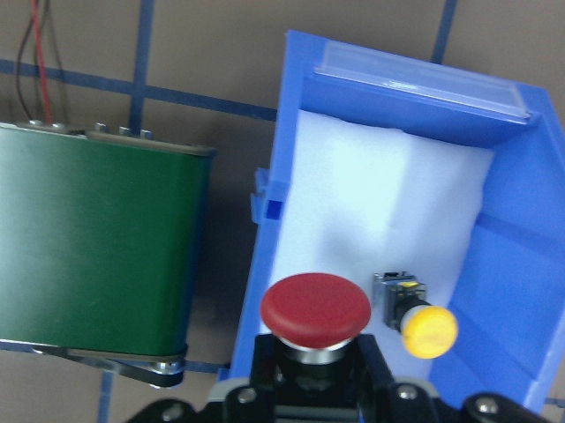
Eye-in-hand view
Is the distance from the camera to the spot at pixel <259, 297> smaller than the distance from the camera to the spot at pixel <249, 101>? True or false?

True

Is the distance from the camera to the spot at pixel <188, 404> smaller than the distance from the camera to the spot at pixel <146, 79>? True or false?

True

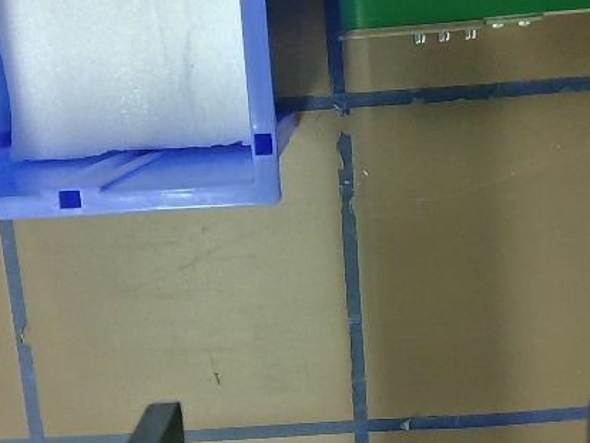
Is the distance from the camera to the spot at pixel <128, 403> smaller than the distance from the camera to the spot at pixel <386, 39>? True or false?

False

